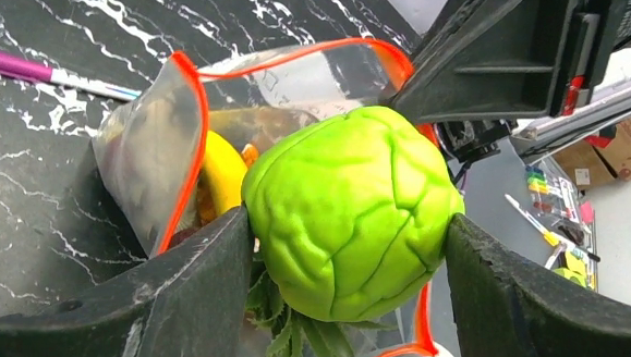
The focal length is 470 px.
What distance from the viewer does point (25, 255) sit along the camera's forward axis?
332mm

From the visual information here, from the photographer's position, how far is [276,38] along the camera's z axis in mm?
555

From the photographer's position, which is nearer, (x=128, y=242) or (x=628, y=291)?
(x=128, y=242)

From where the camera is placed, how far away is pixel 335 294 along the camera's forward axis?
0.432 feet

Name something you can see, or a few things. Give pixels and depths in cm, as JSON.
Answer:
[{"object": "green toy vegetable", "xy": [348, 222], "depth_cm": 12.5}, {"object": "purple pen", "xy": [41, 74], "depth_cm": 36.9}]

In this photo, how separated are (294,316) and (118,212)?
0.260 m

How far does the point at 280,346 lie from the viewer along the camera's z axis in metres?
0.163

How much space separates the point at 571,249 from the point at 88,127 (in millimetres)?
812

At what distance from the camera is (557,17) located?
0.194m

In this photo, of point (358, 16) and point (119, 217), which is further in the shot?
point (358, 16)

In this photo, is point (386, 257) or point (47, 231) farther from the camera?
point (47, 231)

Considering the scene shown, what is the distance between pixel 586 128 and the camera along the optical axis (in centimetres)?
79.6

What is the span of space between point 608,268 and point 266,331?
292.2 centimetres

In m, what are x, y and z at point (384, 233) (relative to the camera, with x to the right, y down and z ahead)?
(0.019, 0.015, 0.126)

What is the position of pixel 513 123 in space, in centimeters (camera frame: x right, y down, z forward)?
(22.7, -6.3, 51.9)

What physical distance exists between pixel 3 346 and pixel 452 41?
18.8 cm

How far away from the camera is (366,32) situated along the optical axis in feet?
2.233

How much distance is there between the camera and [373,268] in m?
0.129
